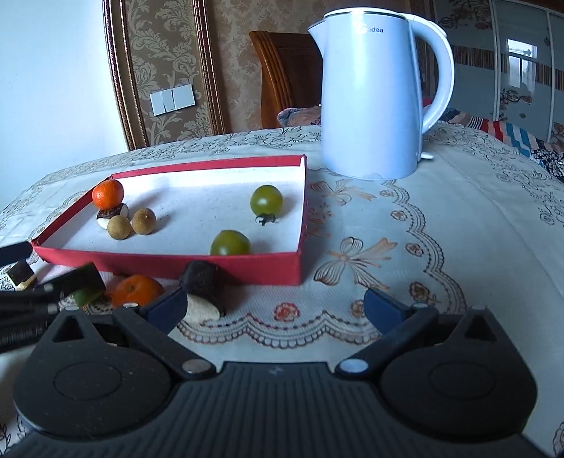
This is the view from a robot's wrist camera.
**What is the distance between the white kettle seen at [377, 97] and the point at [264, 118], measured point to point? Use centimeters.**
approx 101.5 centimeters

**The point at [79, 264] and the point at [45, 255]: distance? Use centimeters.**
Around 6.7 centimeters, point to point.

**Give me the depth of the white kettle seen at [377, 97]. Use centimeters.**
About 29.5 centimeters from the camera.

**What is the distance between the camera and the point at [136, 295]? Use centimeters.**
Estimated at 16.0 centimeters.

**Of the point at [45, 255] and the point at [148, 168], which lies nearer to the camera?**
The nearer one is the point at [45, 255].

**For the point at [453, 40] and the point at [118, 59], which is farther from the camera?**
The point at [453, 40] is deeper.

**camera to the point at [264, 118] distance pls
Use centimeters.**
About 121.9 centimeters from the camera.

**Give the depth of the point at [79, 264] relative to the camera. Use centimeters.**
Approximately 22.3 centimeters.

